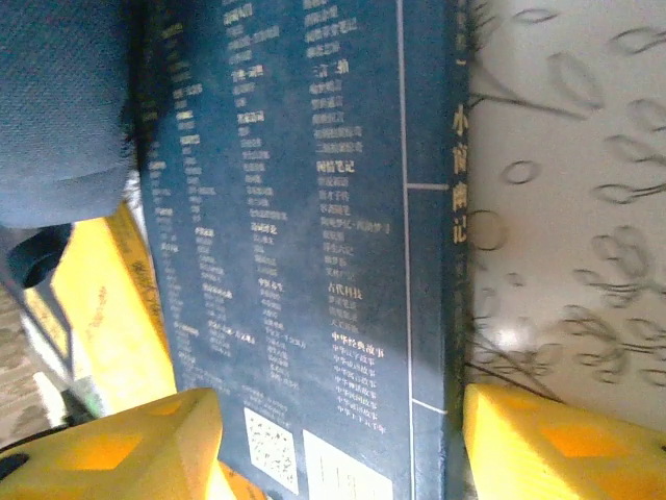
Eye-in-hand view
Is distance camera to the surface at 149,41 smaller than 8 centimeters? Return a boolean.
False

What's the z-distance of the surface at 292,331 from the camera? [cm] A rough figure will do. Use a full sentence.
In camera coordinates, the surface at 292,331 has a depth of 12 centimeters.

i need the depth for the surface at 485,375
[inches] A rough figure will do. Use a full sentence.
The distance between the lens and the surface at 485,375 is 4 inches.

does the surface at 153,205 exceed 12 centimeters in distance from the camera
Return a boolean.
True

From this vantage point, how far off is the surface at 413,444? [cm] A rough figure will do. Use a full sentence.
The surface at 413,444 lies at roughly 10 centimeters from the camera.

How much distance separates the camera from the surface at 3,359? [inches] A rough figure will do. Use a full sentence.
The surface at 3,359 is at a depth of 25 inches.

